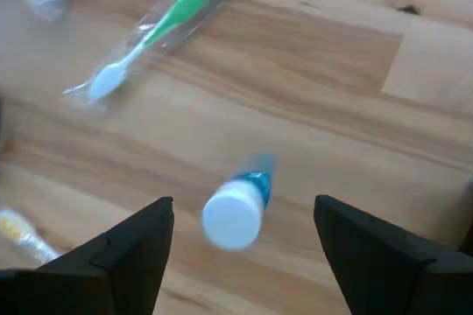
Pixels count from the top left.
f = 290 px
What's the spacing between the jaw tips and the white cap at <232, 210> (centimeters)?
approx. 0.7 cm
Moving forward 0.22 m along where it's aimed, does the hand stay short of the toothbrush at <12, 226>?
no
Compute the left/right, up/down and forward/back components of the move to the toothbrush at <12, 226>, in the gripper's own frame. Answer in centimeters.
18.4 cm to the left, 7.9 cm down, 10.1 cm forward
